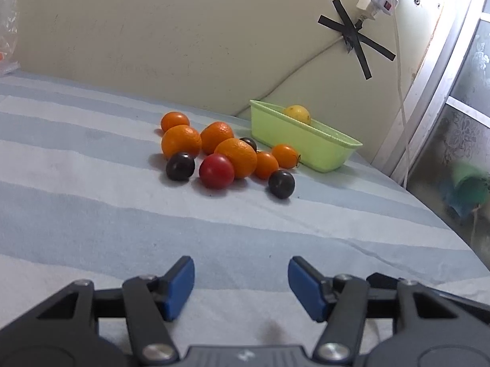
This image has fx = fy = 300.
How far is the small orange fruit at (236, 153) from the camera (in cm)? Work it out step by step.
True size ≈ 4.1 cm
Opposite edges: (225, 139), (252, 173)
Size in pixels = √((252 − 225)² + (173 − 139)²) = 43 px
Depth = focal length × true size ÷ size in pixels = 300 × 4.1 ÷ 43 = 28.6 cm
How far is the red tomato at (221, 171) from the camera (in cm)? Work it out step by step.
True size ≈ 3.1 cm
Opposite edges: (199, 171), (234, 171)
Size in pixels = 234 − 199 = 35 px
Depth = focal length × true size ÷ size in pixels = 300 × 3.1 ÷ 35 = 26.6 cm
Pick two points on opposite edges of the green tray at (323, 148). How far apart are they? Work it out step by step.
True size ≈ 15.9 cm
Opposite edges: (251, 114), (346, 160)
Size in pixels = √((346 − 251)² + (160 − 114)²) = 106 px
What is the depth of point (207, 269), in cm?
18.1
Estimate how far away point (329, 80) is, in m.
0.59
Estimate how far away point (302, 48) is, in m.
0.54
